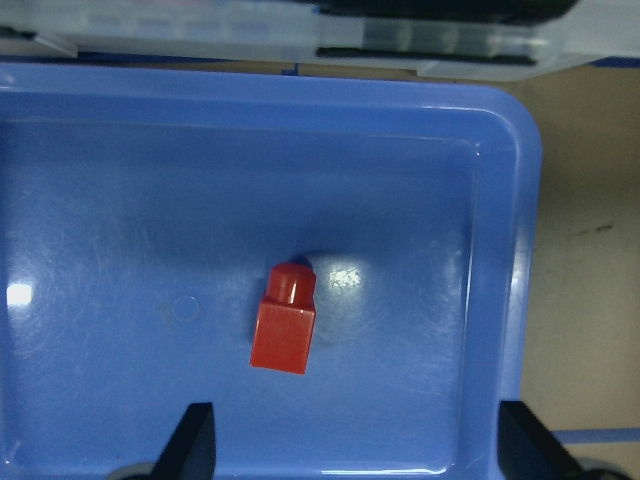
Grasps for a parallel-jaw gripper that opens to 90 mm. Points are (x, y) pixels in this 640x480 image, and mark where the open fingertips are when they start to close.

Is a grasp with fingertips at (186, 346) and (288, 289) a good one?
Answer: No

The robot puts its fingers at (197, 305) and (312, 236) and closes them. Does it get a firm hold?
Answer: No

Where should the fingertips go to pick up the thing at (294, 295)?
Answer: [[241, 304], [331, 318]]

